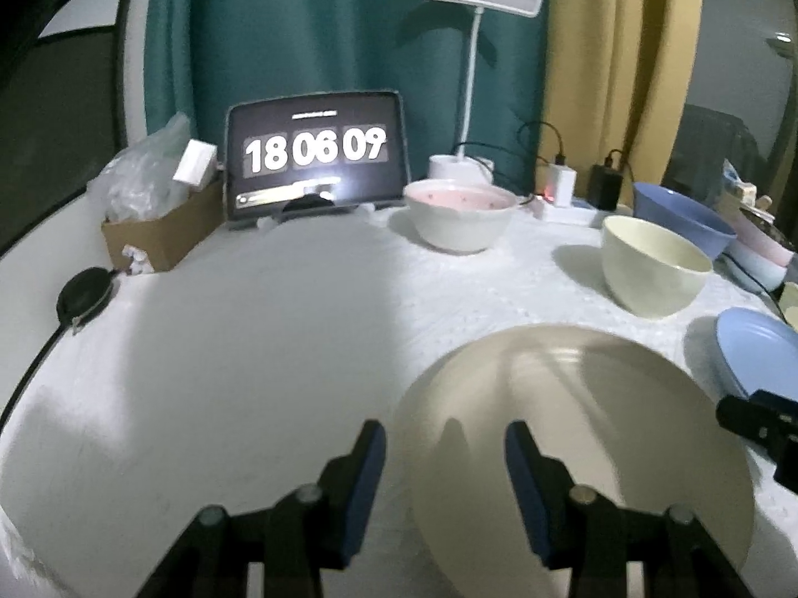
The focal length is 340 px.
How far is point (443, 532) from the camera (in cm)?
12.0
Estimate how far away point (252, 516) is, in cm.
7.1
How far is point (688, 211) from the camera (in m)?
0.392
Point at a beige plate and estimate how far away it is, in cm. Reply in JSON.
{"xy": [633, 429], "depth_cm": 17.6}
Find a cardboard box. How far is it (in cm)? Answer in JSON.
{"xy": [167, 238], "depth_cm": 26.7}
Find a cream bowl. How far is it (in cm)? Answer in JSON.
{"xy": [655, 271], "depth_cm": 23.6}
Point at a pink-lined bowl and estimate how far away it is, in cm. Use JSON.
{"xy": [455, 216], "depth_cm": 29.0}
